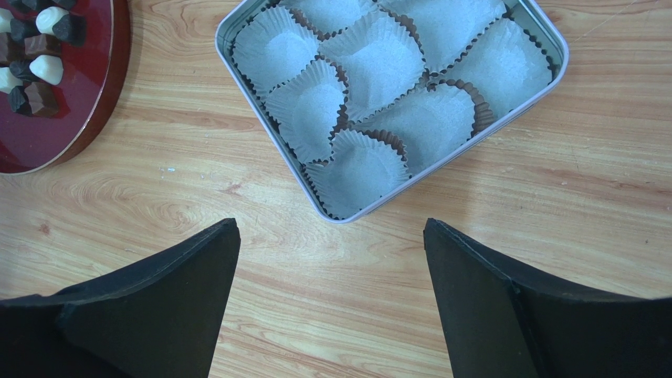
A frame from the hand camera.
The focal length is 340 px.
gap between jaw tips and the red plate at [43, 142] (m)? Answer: around 0.425 meters
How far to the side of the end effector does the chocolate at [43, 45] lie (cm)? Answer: left: 31.7 centimeters
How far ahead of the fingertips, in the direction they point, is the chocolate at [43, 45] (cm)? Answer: around 27.3 centimeters
